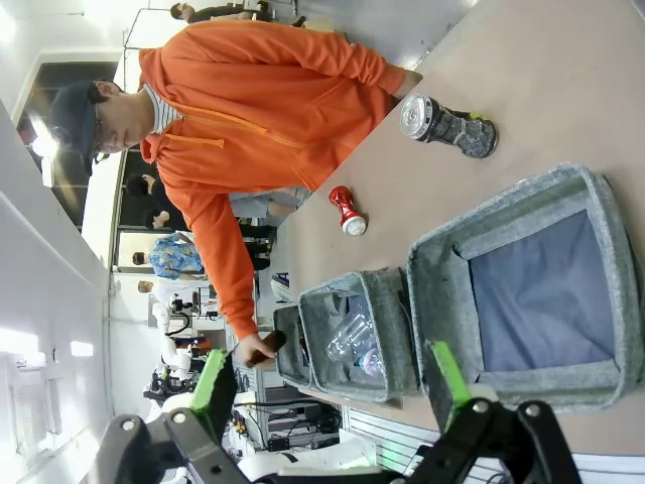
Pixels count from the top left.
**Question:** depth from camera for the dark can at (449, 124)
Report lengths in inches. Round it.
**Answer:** 16in

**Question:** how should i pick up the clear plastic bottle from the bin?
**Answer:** grip it gently around the middle, since thin plastic gives way easily.

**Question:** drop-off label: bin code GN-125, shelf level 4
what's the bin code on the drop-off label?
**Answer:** the bin code is GN-125.

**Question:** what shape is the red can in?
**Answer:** crushed in the middle

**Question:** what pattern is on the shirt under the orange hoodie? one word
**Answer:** striped

